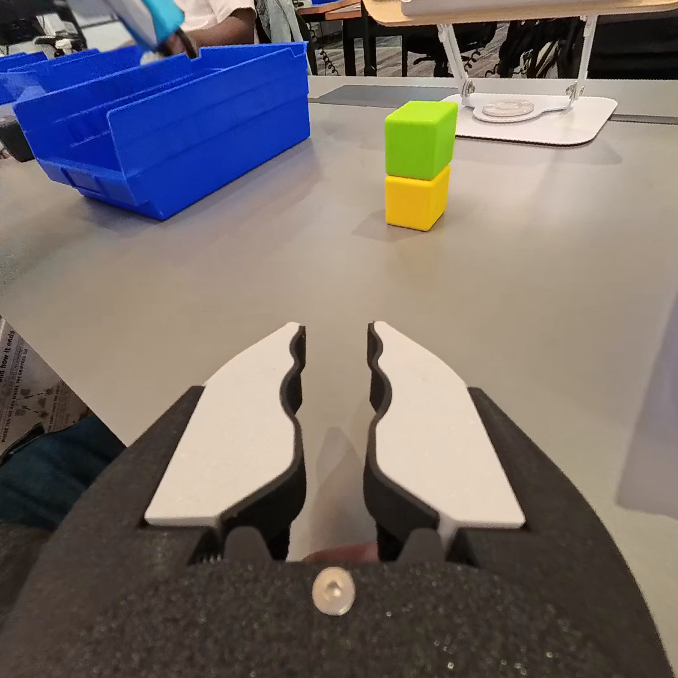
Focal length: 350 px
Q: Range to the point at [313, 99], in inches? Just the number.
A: 26.3
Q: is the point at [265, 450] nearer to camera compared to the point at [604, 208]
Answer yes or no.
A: Yes.
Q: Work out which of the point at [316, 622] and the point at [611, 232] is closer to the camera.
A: point at [316, 622]
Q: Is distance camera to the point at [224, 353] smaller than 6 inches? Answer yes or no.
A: No.
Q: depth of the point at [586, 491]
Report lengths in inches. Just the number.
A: 5.7
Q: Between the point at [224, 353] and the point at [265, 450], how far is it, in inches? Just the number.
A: 6.5
